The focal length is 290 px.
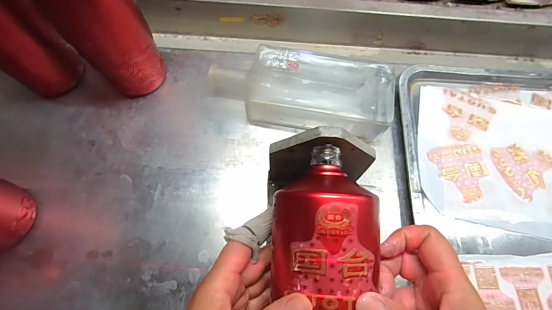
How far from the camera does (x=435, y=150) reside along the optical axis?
1.198ft

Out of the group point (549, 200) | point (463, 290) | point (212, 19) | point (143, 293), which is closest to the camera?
point (463, 290)

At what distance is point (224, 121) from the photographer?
1.256ft

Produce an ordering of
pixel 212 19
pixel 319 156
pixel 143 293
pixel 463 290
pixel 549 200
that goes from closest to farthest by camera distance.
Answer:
1. pixel 463 290
2. pixel 319 156
3. pixel 143 293
4. pixel 549 200
5. pixel 212 19

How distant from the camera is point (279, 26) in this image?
446mm

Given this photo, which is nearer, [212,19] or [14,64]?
[14,64]

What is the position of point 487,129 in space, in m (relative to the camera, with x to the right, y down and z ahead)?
(0.275, -0.033, 0.378)

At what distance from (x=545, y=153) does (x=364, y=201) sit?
0.315 m

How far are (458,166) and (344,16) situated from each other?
254mm

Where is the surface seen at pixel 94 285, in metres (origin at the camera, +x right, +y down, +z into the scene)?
(-0.189, 0.136, 0.302)

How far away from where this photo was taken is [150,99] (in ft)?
1.299

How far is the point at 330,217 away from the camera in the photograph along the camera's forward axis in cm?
19.4

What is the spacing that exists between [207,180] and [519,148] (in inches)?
15.54

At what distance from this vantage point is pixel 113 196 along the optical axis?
0.341 metres

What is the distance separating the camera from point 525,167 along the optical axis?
14.27 inches

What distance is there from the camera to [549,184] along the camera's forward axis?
1.161 ft

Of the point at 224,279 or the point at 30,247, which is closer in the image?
the point at 224,279

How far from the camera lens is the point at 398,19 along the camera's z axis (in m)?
0.409

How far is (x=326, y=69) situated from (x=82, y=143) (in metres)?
0.318

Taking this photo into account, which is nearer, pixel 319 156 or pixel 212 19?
pixel 319 156

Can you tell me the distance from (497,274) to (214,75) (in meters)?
0.396

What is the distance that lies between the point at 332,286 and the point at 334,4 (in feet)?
1.225

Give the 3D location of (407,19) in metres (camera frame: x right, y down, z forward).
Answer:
(0.186, -0.191, 0.410)
